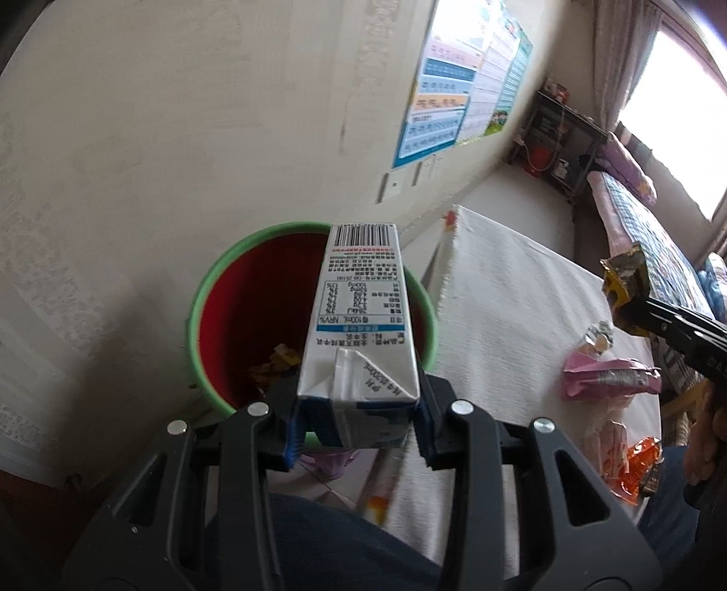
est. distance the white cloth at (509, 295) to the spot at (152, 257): 473 mm
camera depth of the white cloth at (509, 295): 353 mm
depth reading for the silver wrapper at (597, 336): 287 mm
